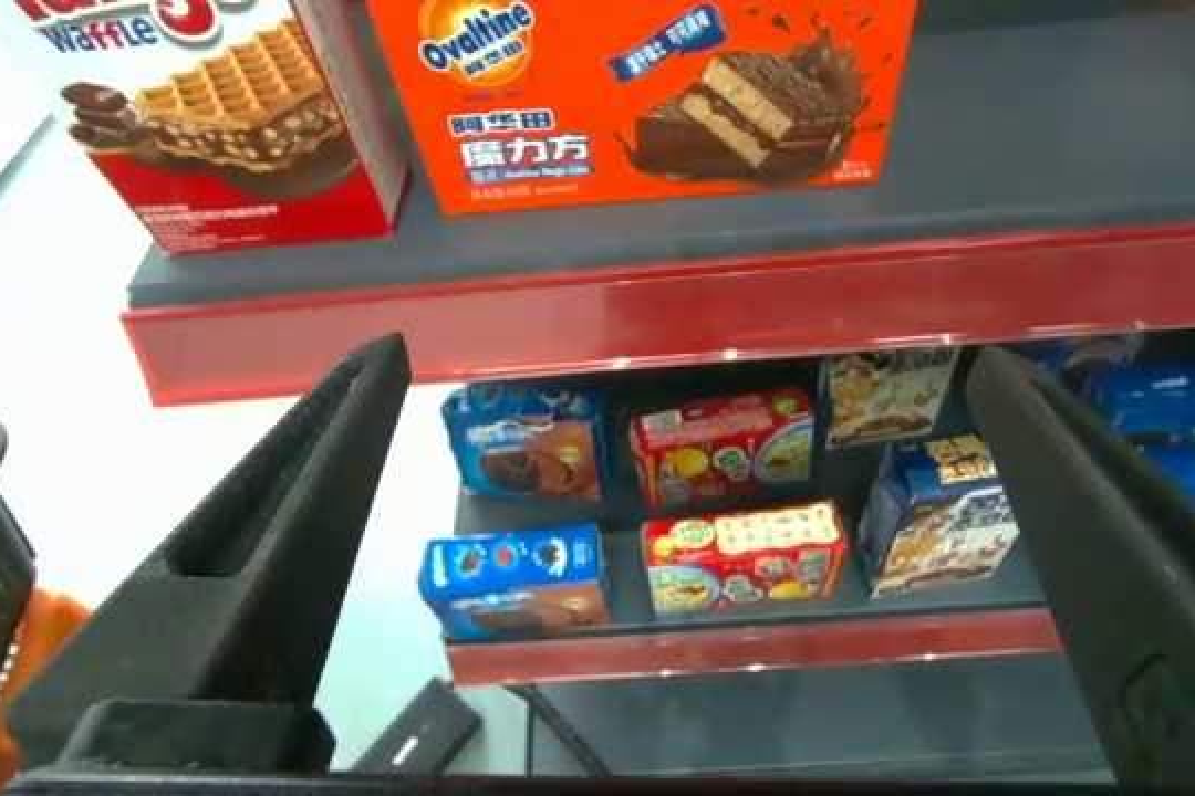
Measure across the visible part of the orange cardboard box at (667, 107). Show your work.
Actual size ≈ 16.3 cm
Endpoints: (406, 107), (892, 107)
Apparent size = 892 - 406 = 486 px
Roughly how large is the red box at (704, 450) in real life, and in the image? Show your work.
Actual size ≈ 14.5 cm
Endpoints: (635, 461), (812, 433)
Apparent size = sqrt((812 - 635)^2 + (461 - 433)^2) = 179 px
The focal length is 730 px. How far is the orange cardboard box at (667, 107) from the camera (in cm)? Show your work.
Depth = focal length * actual size / apparent size = 730 * 16.3 / 486 = 24.5 cm
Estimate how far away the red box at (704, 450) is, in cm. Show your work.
Depth = focal length * actual size / apparent size = 730 * 14.5 / 179 = 59.1 cm
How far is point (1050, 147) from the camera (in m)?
0.280
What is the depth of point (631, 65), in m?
0.229
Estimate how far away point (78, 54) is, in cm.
21.0
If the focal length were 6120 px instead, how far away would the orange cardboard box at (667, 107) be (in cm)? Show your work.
Depth = focal length * actual size / apparent size = 6120 * 16.3 / 486 = 205.3 cm
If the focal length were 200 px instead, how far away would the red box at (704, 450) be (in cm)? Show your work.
Depth = focal length * actual size / apparent size = 200 * 14.5 / 179 = 16.2 cm
